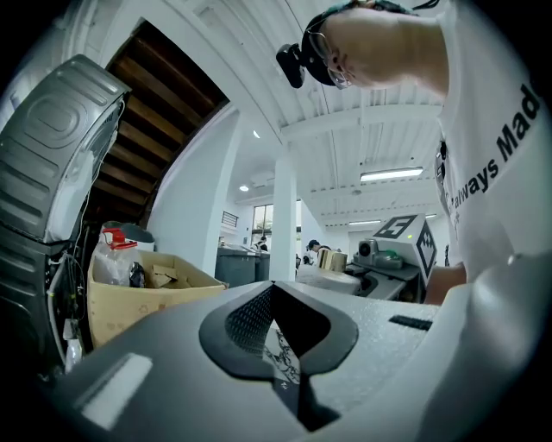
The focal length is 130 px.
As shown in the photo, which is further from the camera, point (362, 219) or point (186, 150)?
point (362, 219)

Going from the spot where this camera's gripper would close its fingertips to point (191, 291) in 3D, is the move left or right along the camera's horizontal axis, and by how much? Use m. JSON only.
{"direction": "left", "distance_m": 0.323}

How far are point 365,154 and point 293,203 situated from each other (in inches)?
64.39

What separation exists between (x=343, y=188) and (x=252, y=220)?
3.604 metres

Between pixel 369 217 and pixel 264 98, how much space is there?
454.2cm

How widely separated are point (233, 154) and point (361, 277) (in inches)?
47.14

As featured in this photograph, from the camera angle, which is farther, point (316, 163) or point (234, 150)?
point (316, 163)

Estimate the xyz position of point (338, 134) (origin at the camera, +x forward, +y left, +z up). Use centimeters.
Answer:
(160.3, -91.6, 125.2)

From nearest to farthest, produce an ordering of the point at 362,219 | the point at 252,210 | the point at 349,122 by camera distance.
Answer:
the point at 349,122, the point at 362,219, the point at 252,210

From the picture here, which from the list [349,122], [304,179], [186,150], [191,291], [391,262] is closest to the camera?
[391,262]

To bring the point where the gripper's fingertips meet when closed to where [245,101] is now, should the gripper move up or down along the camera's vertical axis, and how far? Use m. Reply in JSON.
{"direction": "up", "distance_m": 1.240}

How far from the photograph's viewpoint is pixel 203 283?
2.074 ft

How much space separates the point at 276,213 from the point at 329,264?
59.04 inches

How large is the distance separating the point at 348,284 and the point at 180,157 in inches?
94.50

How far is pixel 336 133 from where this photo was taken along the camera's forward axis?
1.593 m

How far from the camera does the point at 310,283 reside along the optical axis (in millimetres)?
114

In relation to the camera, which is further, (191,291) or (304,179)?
(304,179)

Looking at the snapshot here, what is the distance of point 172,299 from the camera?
1.092 feet

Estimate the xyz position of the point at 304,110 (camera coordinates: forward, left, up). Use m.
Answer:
(1.310, -0.356, 1.352)

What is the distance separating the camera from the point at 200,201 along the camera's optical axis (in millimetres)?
915

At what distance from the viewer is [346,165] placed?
86.92 inches

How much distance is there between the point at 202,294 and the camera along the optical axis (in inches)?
17.32

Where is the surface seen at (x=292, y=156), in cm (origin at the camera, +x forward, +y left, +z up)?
(187.1, -25.7, 96.3)

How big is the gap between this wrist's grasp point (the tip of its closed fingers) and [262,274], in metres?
1.609

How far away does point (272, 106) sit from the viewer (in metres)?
1.301

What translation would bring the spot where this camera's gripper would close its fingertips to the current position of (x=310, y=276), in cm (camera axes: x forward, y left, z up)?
(0.6, -2.4, -0.1)

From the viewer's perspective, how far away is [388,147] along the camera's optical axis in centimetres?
160.0
